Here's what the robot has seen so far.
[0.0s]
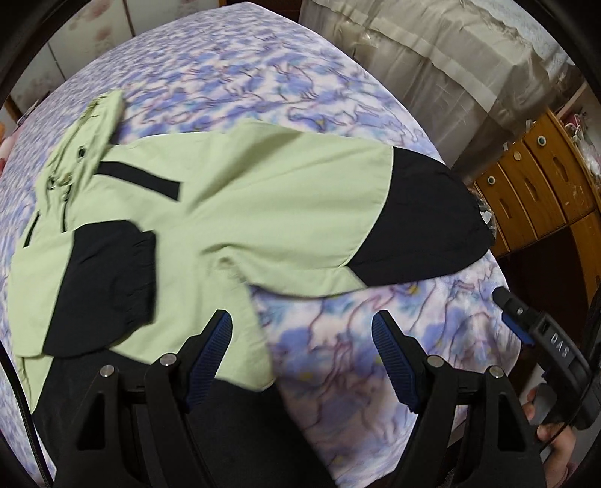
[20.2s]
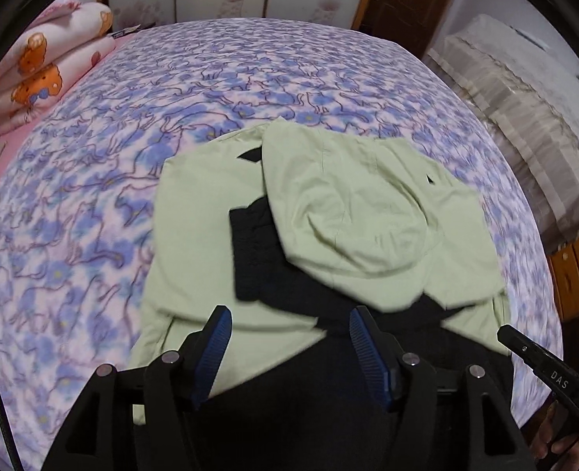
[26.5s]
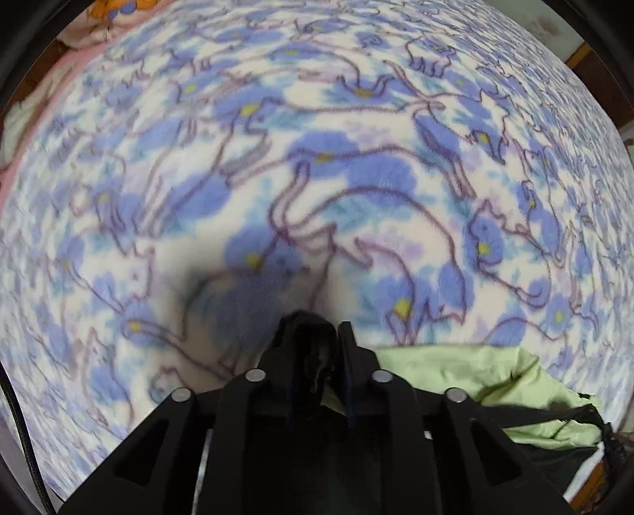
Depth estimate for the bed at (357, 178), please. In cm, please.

Around 14.5 cm.

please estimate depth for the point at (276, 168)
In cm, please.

Around 14.5 cm.

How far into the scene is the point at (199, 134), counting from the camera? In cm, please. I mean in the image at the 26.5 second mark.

Around 14.9 cm.

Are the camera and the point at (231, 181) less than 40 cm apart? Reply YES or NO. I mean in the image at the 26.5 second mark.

YES.

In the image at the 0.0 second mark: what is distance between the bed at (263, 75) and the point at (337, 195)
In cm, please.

Around 30.8 cm.

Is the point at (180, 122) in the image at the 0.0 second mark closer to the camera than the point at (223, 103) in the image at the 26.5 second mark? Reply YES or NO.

NO.

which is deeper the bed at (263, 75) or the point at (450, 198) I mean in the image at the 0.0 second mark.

The bed at (263, 75).

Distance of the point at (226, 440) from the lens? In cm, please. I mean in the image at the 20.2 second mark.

Around 16.5 cm.

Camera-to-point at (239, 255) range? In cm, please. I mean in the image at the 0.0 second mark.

Around 22.4 cm.

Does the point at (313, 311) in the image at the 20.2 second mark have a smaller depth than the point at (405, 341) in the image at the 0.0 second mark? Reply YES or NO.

NO.

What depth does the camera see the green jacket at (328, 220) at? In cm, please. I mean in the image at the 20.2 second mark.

Around 29.4 cm.

